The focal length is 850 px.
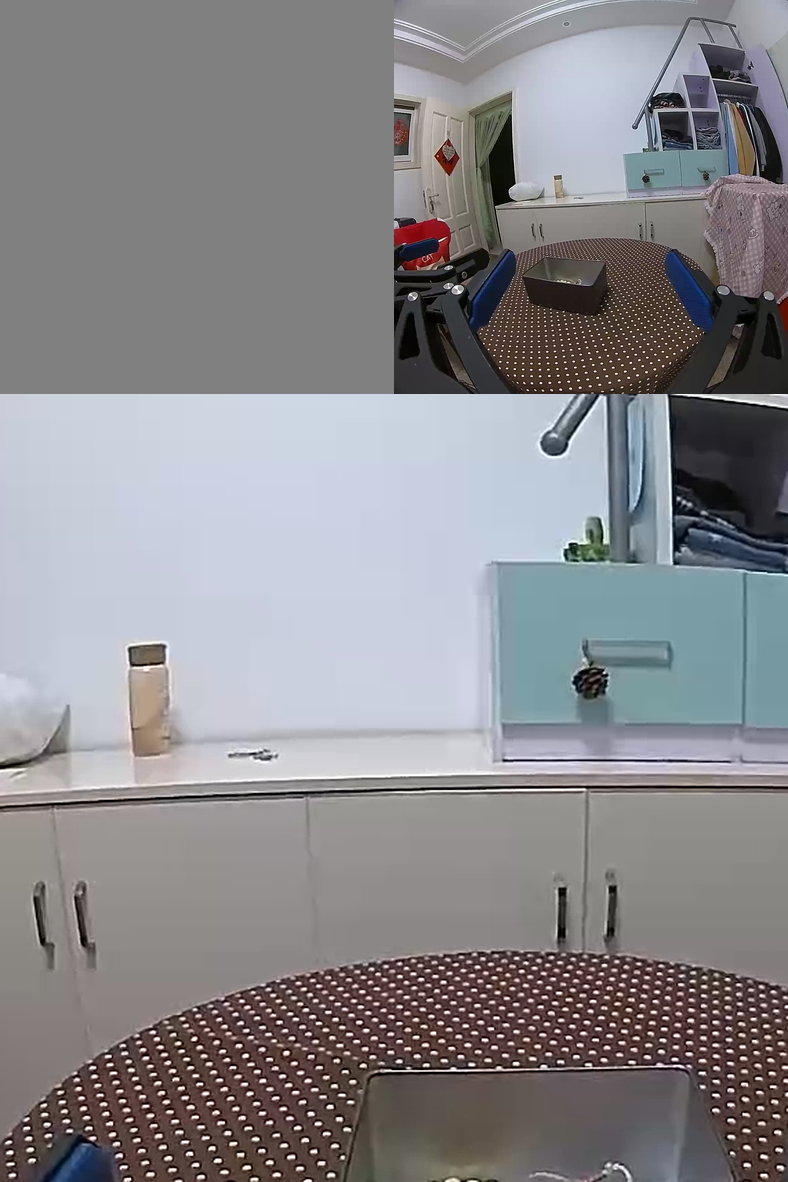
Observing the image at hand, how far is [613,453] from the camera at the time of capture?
1.184 m

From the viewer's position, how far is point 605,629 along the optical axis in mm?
1177

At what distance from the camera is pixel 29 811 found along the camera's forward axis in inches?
45.37

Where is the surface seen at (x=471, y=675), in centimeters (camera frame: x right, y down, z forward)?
(13.8, -20.7, 154.2)

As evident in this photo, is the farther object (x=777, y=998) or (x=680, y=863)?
(x=680, y=863)

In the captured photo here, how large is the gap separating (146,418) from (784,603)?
118.1cm

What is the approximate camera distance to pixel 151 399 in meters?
1.487

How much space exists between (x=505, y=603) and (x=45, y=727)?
0.882m

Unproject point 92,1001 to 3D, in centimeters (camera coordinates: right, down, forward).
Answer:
(-45.6, 30.8, 119.6)

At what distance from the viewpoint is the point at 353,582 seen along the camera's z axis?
1524mm

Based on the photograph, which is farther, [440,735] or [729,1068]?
[440,735]

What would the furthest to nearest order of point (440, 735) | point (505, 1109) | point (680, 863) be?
point (440, 735), point (680, 863), point (505, 1109)

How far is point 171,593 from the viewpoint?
1.547 metres

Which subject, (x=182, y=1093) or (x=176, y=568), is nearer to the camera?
(x=182, y=1093)

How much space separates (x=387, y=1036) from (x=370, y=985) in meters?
0.081

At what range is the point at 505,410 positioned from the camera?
4.775 ft

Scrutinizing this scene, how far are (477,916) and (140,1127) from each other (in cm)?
77.2

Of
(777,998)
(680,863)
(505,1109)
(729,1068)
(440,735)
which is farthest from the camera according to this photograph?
(440,735)

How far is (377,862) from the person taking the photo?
114.5 cm

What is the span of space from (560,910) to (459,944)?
5.73 inches

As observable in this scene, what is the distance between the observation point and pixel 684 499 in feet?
3.879

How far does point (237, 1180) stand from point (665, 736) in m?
0.992

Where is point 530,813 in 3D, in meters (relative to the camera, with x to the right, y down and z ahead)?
(0.181, 0.033, 1.126)
